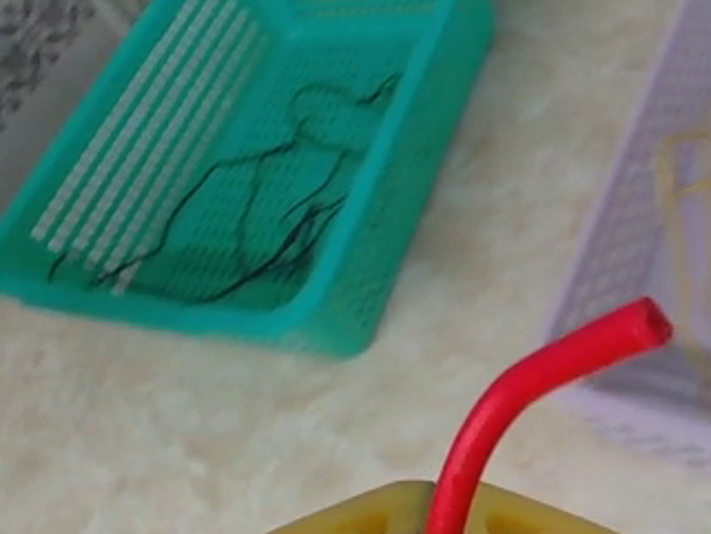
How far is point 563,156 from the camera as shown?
0.535m

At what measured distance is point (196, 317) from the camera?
1.458ft

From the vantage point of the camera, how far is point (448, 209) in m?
0.553

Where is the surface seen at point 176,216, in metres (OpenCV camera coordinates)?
(-0.130, -0.038, 0.650)

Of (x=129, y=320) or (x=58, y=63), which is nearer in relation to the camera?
(x=129, y=320)

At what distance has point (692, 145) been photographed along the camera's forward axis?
48.0 centimetres

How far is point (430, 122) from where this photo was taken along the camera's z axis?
1.706 feet

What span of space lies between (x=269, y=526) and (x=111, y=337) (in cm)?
20.6

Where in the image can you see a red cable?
(475, 459)

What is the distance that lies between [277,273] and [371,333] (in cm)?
9.8

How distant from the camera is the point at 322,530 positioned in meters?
0.082

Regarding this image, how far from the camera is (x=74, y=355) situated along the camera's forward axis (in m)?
0.631

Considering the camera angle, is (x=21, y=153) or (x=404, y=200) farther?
(x=21, y=153)

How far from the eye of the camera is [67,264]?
587mm

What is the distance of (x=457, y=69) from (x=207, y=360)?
245mm

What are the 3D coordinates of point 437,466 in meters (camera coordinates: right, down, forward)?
(0.043, 0.102, 0.458)

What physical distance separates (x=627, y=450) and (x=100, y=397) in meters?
0.347

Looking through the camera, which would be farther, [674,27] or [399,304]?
[399,304]
